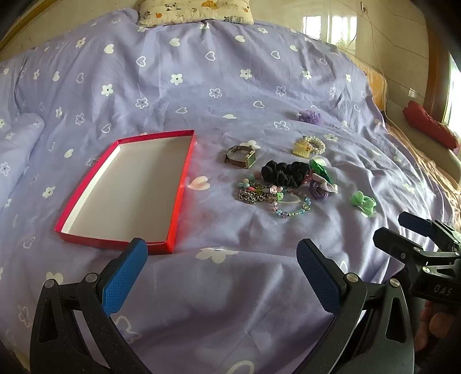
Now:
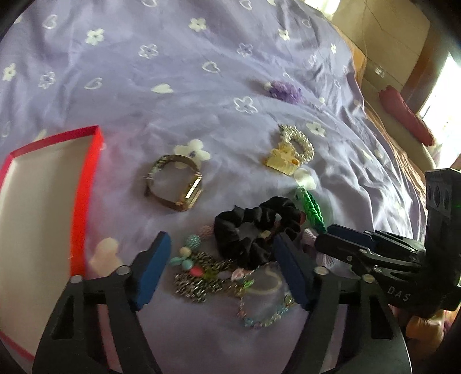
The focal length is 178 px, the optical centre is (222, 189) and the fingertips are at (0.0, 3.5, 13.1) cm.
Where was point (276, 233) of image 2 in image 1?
[295, 176]
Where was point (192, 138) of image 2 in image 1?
[250, 140]
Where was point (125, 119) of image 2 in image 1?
[208, 131]
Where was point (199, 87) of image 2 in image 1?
[252, 117]
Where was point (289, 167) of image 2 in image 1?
[305, 151]
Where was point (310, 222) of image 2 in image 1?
[317, 173]
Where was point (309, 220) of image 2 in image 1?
[317, 172]
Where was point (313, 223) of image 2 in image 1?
[319, 173]
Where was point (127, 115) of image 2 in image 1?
[209, 129]
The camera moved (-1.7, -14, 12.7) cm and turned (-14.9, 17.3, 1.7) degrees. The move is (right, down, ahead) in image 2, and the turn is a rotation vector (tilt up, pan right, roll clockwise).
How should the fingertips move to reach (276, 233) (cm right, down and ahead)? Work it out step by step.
Same point in image 1: (295, 176)
Lens distortion: small
Without the rotation = (295, 176) rotated by (14.9, -17.3, -1.7) degrees = (238, 129)
Disparity in y = 129 − 233 = -104 px
Pixels from centre = 129 − 189 = -60 px
Depth = (focal length × move down − pixels from centre × move ahead) / disparity = (178 × (-14) − (-60) × 12.7) / (-104) = (-2492 − (-762)) / (-104) = -1730 / (-104) = 16.6 cm
Right of the camera ≈ 5.3 cm
Down from the camera ≈ 4.3 cm
Offset = (right, down, depth) − fingertips = (5.3, 4.3, 16.6) − (0.0, 3.5, 13.1) = (5.3, 0.8, 3.5) cm
Is that point where the fingertips would close? no
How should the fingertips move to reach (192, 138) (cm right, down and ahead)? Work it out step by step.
Same point in image 1: (250, 140)
Lens distortion: small
Without the rotation = (250, 140) rotated by (14.9, -17.3, -1.7) degrees = (193, 85)
Disparity in y = 85 − 138 = -53 px
Pixels from centre = 85 − 189 = -104 px
Depth = (focal length × move down − pixels from centre × move ahead) / disparity = (178 × (-14) − (-104) × 12.7) / (-53) = (-2492 − (-1320.8)) / (-53) = -1171.2 / (-53) = 22.1 cm
Right of the camera ≈ -3.9 cm
Down from the camera ≈ -6.5 cm
Offset = (right, down, depth) − fingertips = (-3.9, -6.5, 22.1) − (0.0, 3.5, 13.1) = (-3.9, -10.0, 9.0) cm
Is that point where the fingertips would close? no
